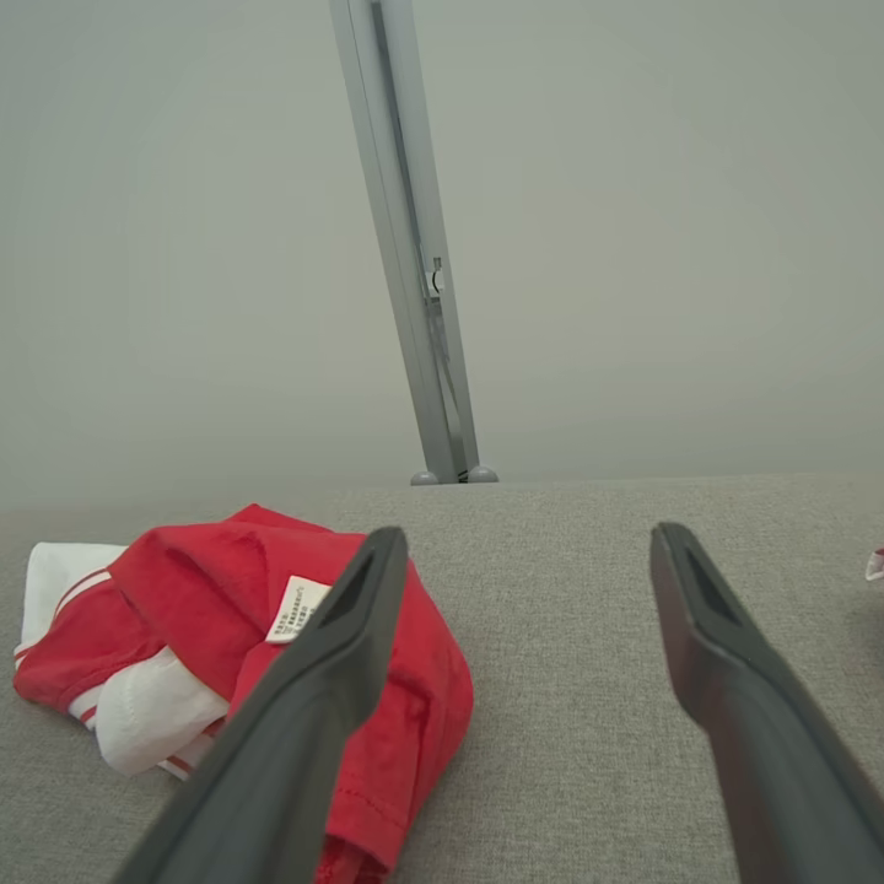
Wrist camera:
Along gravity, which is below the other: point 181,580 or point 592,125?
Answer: point 181,580
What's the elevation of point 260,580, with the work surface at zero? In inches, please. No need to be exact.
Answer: 4
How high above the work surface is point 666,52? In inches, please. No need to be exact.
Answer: 12
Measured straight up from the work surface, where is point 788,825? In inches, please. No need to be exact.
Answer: 6
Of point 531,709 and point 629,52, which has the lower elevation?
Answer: point 531,709
